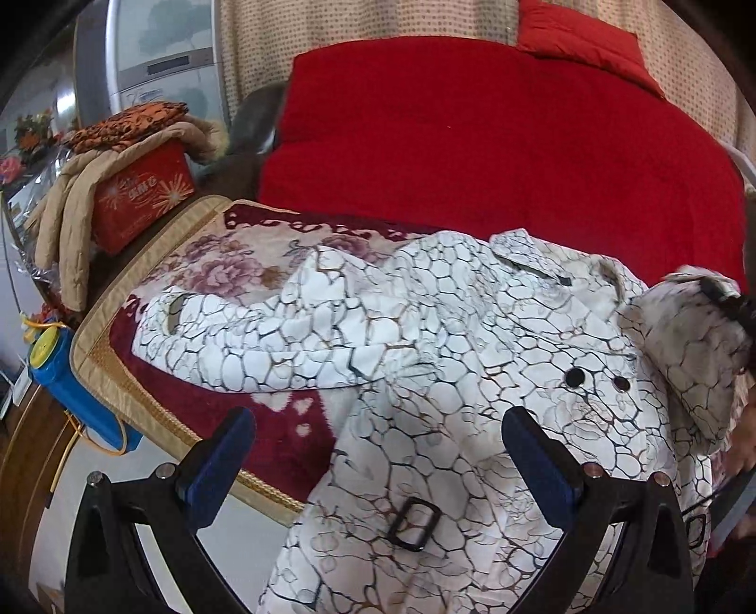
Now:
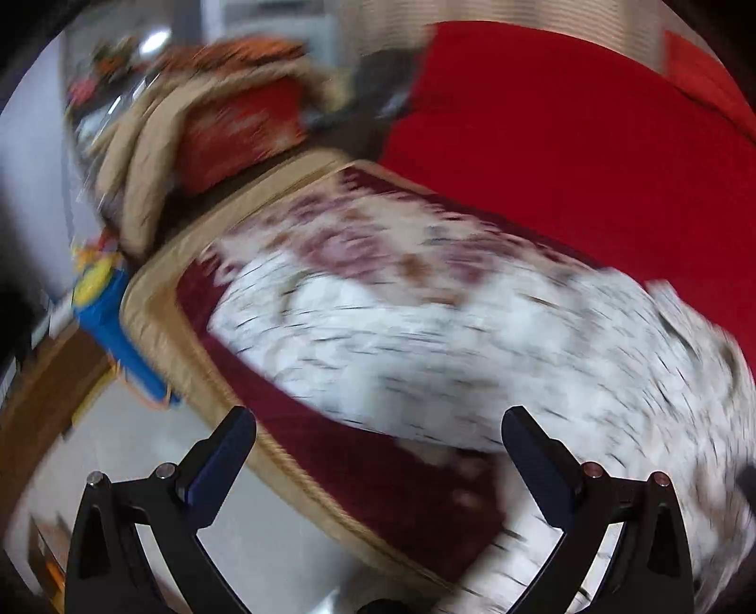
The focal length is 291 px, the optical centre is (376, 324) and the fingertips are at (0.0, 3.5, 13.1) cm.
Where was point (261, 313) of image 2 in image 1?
[160, 332]
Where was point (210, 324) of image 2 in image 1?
[132, 349]
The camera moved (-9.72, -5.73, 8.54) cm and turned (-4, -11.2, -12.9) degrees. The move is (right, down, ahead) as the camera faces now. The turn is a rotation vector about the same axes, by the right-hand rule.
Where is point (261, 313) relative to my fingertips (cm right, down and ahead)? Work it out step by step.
In image 1: (160, 332)
Lens distortion: too large to triangulate
Depth by eye ~ 24.9 cm
Right of the camera ~ -10.5 cm
Down from the camera ~ -1.0 cm
From the fingertips = (right, down, depth) - fingertips = (-10.5, -1.0, 24.9) - (0.0, 3.5, 13.1) = (-10.5, -4.5, 11.8) cm
Between the fingers? no
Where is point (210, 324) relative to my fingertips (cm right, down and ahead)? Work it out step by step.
In image 1: (132, 349)
Lens distortion: too large to triangulate
Depth by eye ~ 26.7 cm
Right of the camera ~ -17.3 cm
Down from the camera ~ 0.0 cm
From the fingertips = (right, down, depth) - fingertips = (-17.3, 0.0, 26.7) - (0.0, 3.5, 13.1) = (-17.3, -3.5, 13.6) cm
Between the fingers? no
